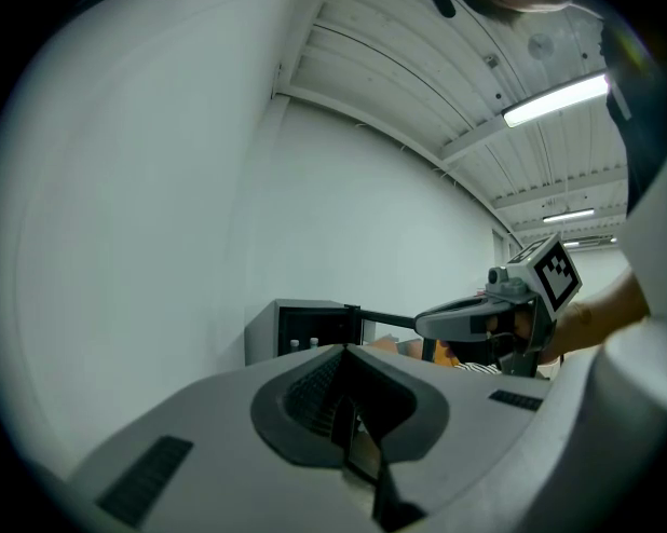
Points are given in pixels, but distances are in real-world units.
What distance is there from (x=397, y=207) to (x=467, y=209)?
174.5 cm

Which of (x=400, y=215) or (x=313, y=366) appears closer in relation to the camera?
(x=313, y=366)

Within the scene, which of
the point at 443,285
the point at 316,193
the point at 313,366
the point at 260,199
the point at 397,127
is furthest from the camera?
the point at 443,285

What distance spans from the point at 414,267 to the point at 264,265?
1314 mm

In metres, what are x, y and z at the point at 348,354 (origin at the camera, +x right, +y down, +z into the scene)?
(0.009, 0.057, 0.099)

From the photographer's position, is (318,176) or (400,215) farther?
(400,215)

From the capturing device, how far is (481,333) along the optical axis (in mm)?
121

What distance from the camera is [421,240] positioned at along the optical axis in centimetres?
154.3

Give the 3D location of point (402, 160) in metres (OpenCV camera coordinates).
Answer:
(0.759, -1.199, 1.551)

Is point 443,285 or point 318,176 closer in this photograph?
point 318,176

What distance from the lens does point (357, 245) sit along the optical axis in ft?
4.08

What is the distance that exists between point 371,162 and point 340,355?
1.69m

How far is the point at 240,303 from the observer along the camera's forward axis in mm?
849

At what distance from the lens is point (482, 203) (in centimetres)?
220.8

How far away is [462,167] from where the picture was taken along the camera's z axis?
176.7 centimetres

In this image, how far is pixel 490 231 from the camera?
253.0cm

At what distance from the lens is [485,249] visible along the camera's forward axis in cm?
229.7

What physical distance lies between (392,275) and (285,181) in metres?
1.13

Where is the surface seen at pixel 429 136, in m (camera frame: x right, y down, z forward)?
(1.113, -1.548, 1.442)

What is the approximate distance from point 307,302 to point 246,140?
3.523ft

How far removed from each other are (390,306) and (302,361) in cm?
137.2

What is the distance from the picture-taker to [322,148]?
3.899 feet

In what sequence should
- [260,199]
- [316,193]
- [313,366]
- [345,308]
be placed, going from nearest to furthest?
[313,366], [345,308], [260,199], [316,193]
